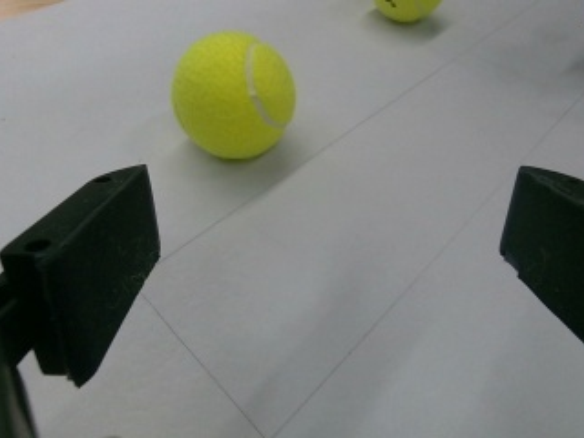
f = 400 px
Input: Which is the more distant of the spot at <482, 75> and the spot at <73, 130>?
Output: the spot at <482, 75>
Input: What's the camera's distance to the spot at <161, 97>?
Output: approx. 27.2 centimetres
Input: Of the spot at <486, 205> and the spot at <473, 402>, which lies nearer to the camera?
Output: the spot at <473, 402>
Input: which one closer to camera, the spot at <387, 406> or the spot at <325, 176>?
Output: the spot at <387, 406>
